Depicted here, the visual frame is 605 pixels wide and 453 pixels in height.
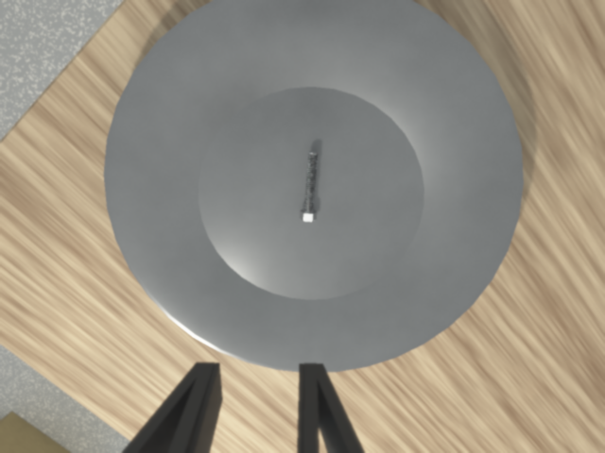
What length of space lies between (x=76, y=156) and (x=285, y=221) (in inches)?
5.41

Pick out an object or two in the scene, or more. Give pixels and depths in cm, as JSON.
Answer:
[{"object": "bolt", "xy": [310, 189], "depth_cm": 25.5}, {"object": "plate", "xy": [377, 185], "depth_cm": 26.0}]

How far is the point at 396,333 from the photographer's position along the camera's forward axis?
289mm

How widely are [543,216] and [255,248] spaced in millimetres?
185

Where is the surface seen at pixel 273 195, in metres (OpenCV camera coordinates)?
(-0.018, -0.019, 0.265)

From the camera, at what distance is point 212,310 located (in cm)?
29.0

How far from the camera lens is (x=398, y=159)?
25.2cm

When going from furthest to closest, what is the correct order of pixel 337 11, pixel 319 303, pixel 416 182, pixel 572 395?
1. pixel 572 395
2. pixel 319 303
3. pixel 416 182
4. pixel 337 11

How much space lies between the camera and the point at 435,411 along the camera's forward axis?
13.25 inches

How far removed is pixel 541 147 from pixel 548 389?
192 mm

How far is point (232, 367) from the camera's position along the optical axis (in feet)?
1.073

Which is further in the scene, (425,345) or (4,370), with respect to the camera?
(4,370)

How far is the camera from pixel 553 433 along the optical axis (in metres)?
0.341

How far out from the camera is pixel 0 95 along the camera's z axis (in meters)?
1.183

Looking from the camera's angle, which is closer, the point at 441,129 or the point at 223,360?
the point at 441,129

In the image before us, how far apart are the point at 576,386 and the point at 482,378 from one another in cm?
7.1

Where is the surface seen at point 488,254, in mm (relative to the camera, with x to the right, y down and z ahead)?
(115, 17, 261)

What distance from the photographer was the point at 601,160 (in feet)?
0.827
